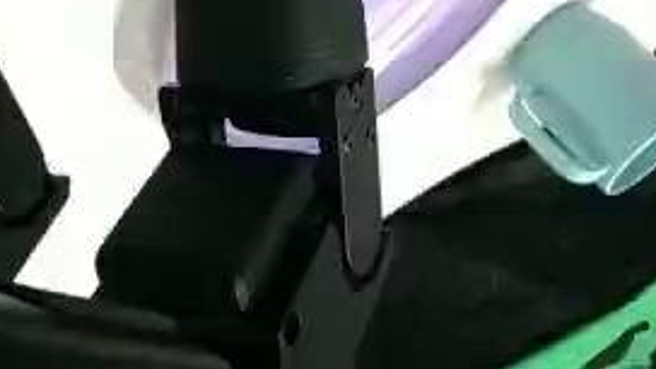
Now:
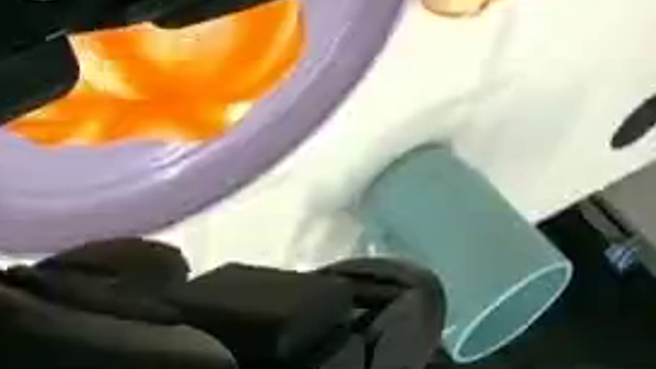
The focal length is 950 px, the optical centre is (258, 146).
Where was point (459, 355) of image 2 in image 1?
[610, 189]
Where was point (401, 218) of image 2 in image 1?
[548, 73]
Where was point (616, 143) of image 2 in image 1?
out of view
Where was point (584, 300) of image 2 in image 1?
out of view
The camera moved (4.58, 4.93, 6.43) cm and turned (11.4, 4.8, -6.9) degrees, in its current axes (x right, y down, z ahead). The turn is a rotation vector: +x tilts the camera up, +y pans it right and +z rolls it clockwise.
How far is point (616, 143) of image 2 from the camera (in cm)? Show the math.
Match in image 1: out of view, so can't triangulate
Depth by eye ≈ 67.9 cm
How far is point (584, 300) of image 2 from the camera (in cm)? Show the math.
Match in image 1: out of view, so can't triangulate
Depth by eye ≈ 110.7 cm
